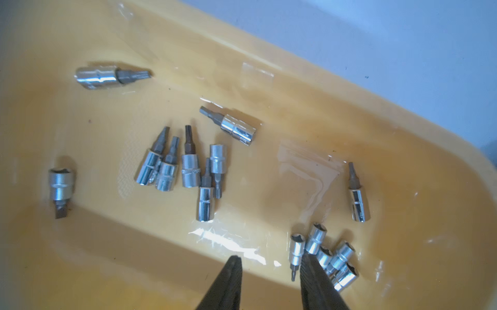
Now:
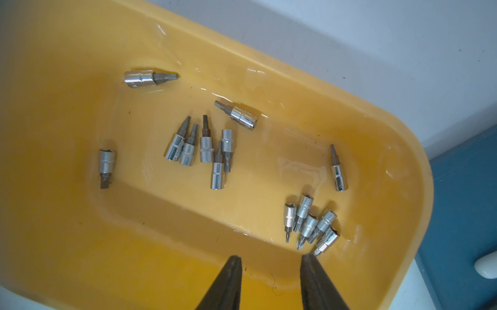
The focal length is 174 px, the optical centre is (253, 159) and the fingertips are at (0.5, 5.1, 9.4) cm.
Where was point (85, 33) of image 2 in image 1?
out of view
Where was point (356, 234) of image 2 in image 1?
[378, 271]
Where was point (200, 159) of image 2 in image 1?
[182, 183]
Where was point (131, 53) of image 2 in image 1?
[87, 44]
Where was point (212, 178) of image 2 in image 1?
[198, 207]
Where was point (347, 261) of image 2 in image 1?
[365, 303]
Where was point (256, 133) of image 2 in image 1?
[254, 148]
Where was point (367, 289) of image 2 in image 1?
out of view
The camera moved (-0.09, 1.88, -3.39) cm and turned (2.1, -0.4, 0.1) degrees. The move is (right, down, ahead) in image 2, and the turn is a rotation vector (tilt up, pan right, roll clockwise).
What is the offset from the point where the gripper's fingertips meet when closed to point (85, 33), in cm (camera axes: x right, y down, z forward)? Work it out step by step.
In image 1: out of view, so can't triangulate
Depth by eye ~ 10.7 cm
Right of the camera ~ -10.4 cm
Down from the camera ~ -7.3 cm
Offset = (right, down, depth) - fingertips = (-10.4, -7.3, 10.7) - (0.5, 5.1, 9.4) = (-10.9, -12.4, 1.3) cm
Would closing now pinch that exact spot? no
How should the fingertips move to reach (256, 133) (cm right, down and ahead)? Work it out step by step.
In image 1: (254, 148)
Lens distortion: small
Corrected for the turn = (254, 148) rotated by (-2.1, 0.4, -0.1) degrees = (255, 154)
Shift in y = 154 - 133 = 21 px
Pixels from centre = 154 - 159 = -5 px
Depth = (focal length * move down - pixels from centre * move ahead) / shift = (174 * 1.88 - (-5) * (-3.39)) / 21 = (327.12 - 16.95) / 21 = 310.17 / 21 = 14.8 cm
Right of the camera ~ 0.3 cm
Down from the camera ~ -2.0 cm
Offset = (right, down, depth) - fingertips = (0.3, -2.0, 14.8) - (0.5, 5.1, 9.4) = (-0.2, -7.1, 5.4) cm
Would closing now pinch that exact spot? no
